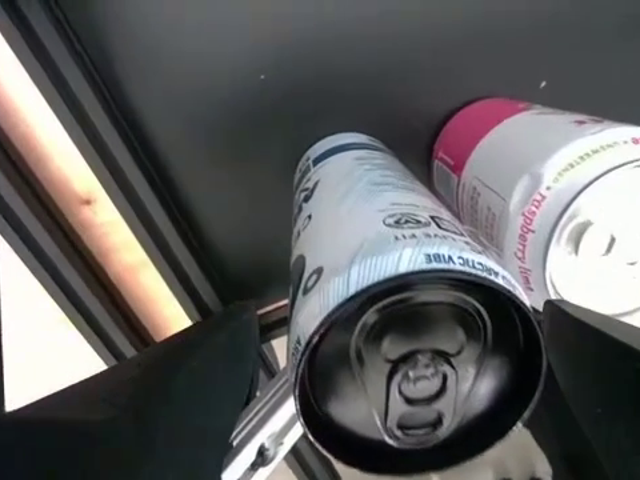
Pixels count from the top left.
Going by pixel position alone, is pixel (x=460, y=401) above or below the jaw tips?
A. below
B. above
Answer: A
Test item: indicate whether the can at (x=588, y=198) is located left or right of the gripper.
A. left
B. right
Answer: B
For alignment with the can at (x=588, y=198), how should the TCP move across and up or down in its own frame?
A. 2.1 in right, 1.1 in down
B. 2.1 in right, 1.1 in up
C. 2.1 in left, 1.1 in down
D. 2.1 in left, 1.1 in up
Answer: B
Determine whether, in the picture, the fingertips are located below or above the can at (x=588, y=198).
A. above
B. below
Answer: B
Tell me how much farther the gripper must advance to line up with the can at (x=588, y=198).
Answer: 0.8 in
